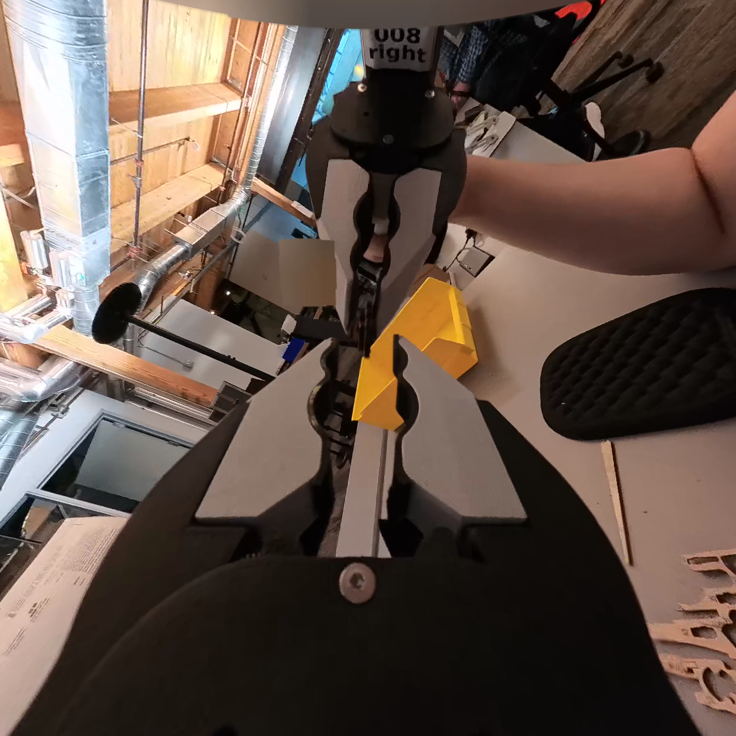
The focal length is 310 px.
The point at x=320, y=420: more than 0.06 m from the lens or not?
yes

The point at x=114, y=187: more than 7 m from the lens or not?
no

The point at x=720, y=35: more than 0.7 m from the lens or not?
yes

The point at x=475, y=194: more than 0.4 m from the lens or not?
no

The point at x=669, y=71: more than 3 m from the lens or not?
no

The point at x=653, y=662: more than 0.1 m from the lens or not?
no

